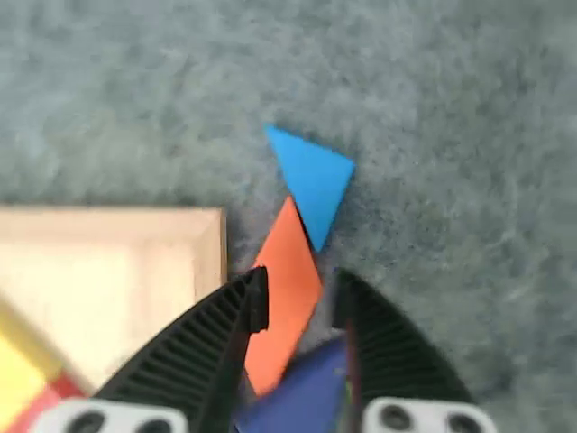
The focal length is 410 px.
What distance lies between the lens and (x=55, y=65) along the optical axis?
15.3 cm

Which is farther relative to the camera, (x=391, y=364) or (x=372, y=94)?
(x=372, y=94)

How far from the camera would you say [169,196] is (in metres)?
0.15

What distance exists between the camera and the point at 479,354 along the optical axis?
151 mm

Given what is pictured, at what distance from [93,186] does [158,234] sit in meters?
0.03

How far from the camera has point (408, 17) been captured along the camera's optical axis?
5.70 inches

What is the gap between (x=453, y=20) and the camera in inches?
5.66

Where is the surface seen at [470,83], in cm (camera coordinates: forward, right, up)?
(14.5, 6.6, 4.5)

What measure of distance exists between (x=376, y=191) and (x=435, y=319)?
5.2 centimetres

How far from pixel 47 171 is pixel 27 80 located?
0.04m

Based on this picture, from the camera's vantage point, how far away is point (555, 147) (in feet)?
0.48

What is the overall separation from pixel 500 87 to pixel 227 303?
0.12 m

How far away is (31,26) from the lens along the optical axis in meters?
0.15

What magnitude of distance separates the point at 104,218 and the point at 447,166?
0.12 m

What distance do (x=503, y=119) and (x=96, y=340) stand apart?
0.17m

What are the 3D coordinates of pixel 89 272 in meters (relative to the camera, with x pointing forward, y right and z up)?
(0.150, -0.071, -0.022)

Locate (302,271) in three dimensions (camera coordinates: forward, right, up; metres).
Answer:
(0.147, 0.007, -0.022)

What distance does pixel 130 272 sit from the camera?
0.15 meters

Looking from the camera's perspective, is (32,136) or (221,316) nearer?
(221,316)

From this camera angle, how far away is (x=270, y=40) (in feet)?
0.48
